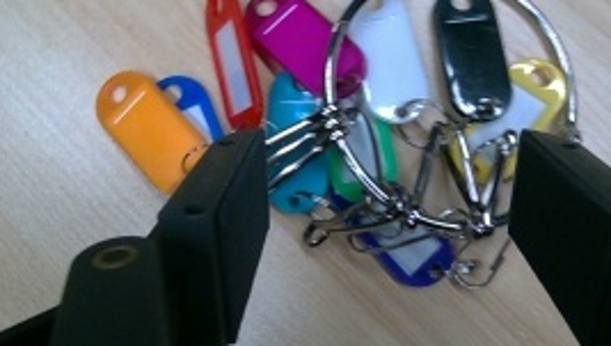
Q: How far does the camera sit from the spot at pixel column 3, row 221?
A: 6.6 inches
Q: Give me the depth of the spot at pixel column 246, row 324.
A: 6.5 inches
Q: Between the spot at pixel column 593, row 250 and the spot at pixel column 19, row 76, which is nearer the lens?
A: the spot at pixel column 593, row 250
Q: please estimate depth for the spot at pixel column 518, row 294
A: 6.3 inches
Q: What's the distance to the spot at pixel column 431, row 266 from the camera position?
A: 6.3 inches
